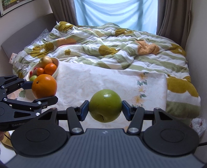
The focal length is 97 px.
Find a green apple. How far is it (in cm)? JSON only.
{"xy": [105, 107], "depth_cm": 11.5}
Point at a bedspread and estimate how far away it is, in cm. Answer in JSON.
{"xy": [103, 82], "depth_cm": 32.7}
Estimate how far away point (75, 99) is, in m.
0.293
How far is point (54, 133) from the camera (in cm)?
4.8
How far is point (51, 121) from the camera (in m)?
0.063
